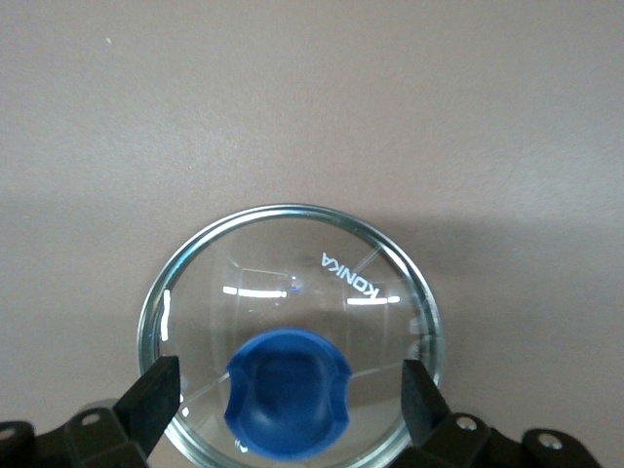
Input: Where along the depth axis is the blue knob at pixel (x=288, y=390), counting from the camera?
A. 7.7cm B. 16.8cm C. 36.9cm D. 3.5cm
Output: B
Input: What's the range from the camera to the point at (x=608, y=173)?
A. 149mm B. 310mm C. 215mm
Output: C
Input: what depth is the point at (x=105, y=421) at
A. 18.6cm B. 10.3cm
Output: B
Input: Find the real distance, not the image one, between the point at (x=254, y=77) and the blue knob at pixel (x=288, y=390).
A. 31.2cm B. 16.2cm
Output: B
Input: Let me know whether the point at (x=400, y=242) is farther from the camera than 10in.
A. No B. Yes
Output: A
